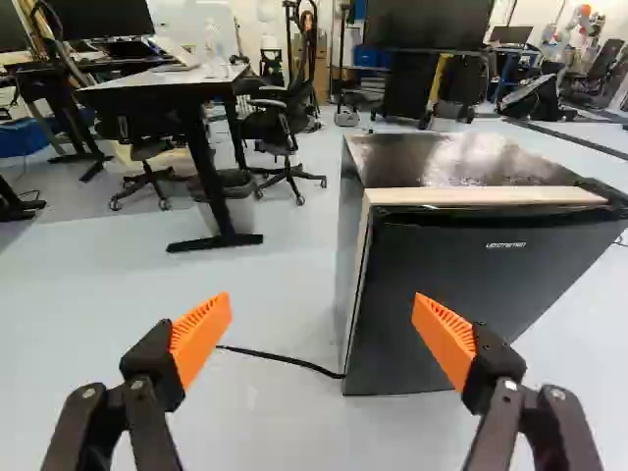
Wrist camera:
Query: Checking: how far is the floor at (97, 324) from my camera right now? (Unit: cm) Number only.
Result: 104.5
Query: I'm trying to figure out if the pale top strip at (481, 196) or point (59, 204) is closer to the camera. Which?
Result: pale top strip at (481, 196)
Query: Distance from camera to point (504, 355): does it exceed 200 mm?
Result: No
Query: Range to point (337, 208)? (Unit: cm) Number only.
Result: 180.7
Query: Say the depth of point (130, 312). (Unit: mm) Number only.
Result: 1099
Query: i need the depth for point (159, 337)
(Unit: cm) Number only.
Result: 12.4
